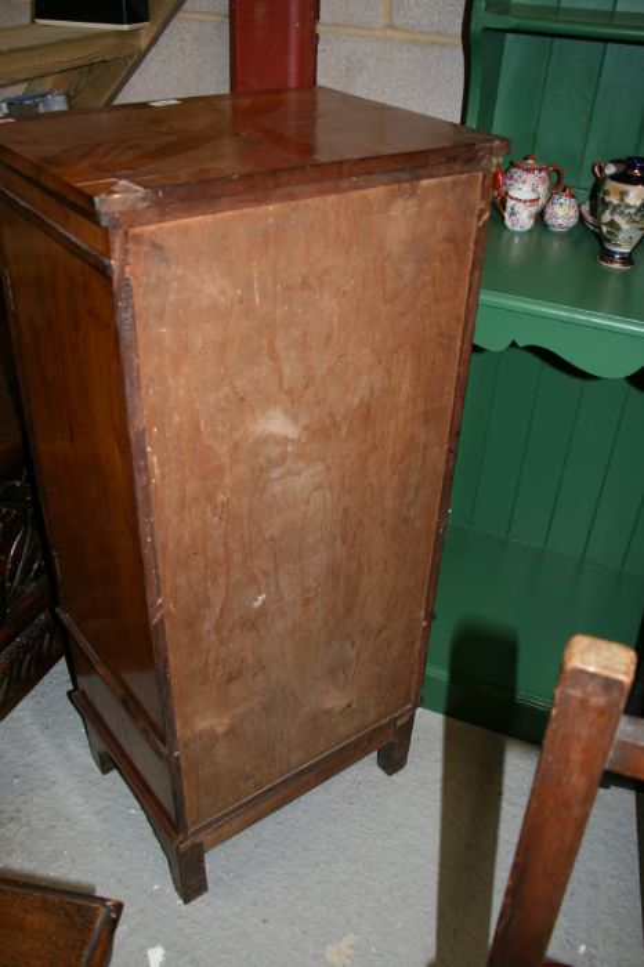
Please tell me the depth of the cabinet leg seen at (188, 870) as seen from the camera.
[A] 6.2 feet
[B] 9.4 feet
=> A
